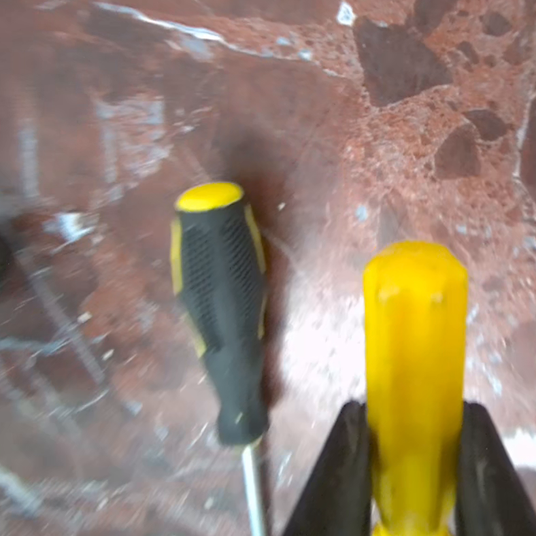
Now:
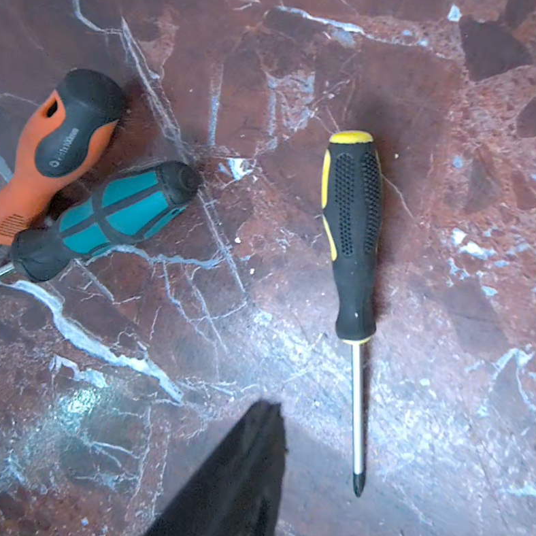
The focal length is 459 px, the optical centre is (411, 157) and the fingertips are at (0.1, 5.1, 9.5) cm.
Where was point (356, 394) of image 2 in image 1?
[252, 499]
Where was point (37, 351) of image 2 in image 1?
out of view
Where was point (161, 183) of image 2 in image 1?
out of view
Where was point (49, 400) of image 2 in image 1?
out of view
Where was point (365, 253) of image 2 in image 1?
[243, 344]
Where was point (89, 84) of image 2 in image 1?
out of view
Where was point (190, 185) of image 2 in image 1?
out of view
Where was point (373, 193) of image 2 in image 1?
[244, 271]
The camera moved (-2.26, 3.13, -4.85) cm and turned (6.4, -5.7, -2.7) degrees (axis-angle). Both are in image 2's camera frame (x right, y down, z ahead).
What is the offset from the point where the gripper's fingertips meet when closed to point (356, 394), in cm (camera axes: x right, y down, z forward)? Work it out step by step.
In image 1: (252, 499)
Lens distortion: small
With the camera's turn undone = (252, 499) rotated by (-6.4, 5.7, 2.7) degrees = (271, 565)
Shift in y = 565 − 394 = 171 px
Pixels from centre = 565 − 157 = 408 px
Depth = (focal length × move down − pixels from centre × move ahead) ÷ shift = (459 × 3.13 − 408 × (-4.85)) ÷ 171 = (1436.67 − (-1978.8)) ÷ 171 = 3415.47 ÷ 171 = 20.0 cm
Right of the camera ≈ -2.4 cm
Down from the camera ≈ 9.7 cm
From the fingertips = (right, down, depth) − fingertips = (-2.4, 9.7, 20.0) − (0.1, 5.1, 9.5) = (-2.5, 4.6, 10.5) cm
Would closing now pinch that exact spot? no
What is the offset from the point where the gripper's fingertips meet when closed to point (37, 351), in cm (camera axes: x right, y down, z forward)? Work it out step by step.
In image 1: out of view, so can't triangulate
Depth by eye ≈ 24.9 cm
Right of the camera ≈ -20.3 cm
Down from the camera ≈ 9.8 cm
From the fingertips = (right, down, depth) − fingertips = (-20.3, 9.8, 24.9) − (0.1, 5.1, 9.5) = (-20.4, 4.7, 15.4) cm
Would closing now pinch that exact spot? no
